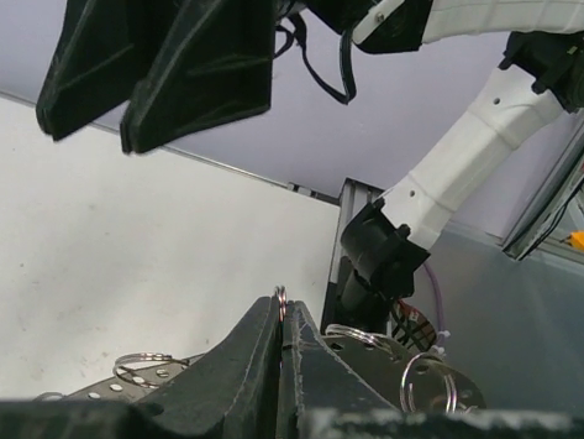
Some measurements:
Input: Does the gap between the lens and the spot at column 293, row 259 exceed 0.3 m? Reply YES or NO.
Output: YES
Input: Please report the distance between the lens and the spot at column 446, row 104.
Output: Around 0.805 m
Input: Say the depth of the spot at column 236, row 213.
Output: Around 0.765 m
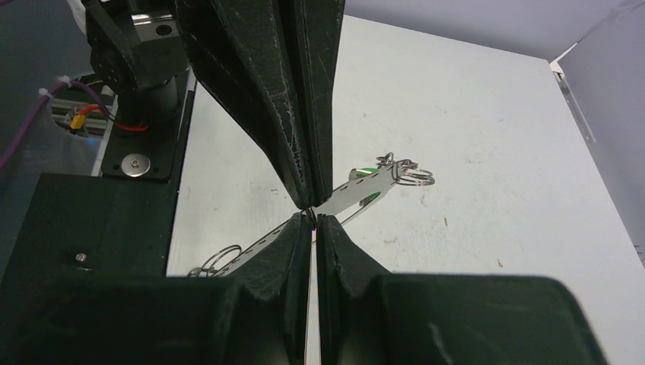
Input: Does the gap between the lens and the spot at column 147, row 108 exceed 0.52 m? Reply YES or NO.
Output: NO
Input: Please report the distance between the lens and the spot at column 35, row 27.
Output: Around 0.415 m
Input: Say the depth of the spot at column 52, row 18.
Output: Around 0.428 m
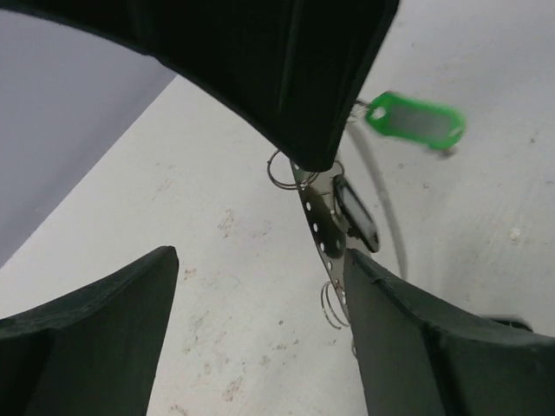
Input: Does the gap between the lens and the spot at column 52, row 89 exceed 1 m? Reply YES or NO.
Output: NO
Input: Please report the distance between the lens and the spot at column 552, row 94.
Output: Around 0.327 m
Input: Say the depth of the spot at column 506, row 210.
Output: Around 0.287 m
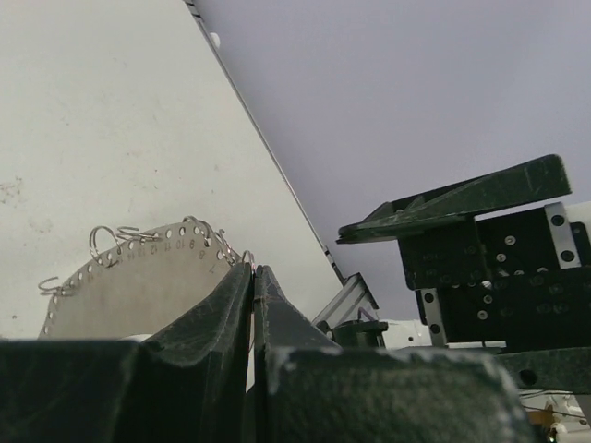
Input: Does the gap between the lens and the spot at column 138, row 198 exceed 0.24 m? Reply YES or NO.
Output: YES
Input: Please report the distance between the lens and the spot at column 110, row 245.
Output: Around 0.471 m
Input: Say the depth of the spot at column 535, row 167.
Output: Around 0.218 m
